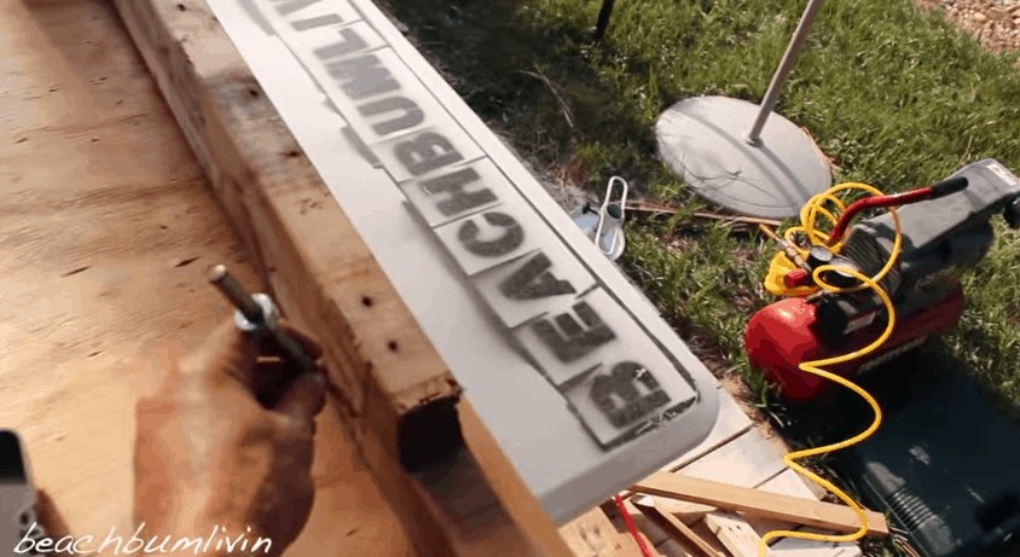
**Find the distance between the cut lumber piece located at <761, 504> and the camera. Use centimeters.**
239.9

